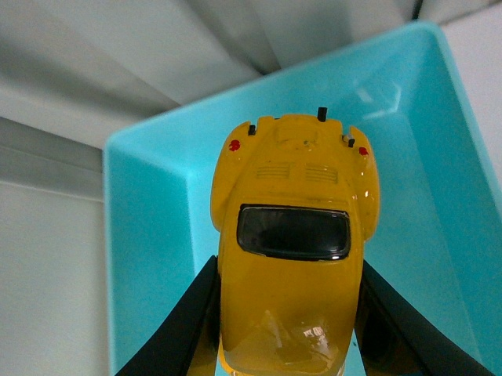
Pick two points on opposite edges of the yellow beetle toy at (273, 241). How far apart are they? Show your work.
Real span ≈ 3.6 cm
Opposite edges: (220, 241), (364, 241)
Span in the image = 364 - 220 = 144 px
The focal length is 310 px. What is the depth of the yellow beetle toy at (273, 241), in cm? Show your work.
Distance from the camera = focal length · real span / span in the image = 310 · 3.6 / 144 = 7.8 cm
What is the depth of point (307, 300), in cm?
7.3
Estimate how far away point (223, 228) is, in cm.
7.8
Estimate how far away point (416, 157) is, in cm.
24.9
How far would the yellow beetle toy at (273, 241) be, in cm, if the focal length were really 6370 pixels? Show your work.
Distance from the camera = focal length · real span / span in the image = 6370 · 3.6 / 144 = 159.2 cm
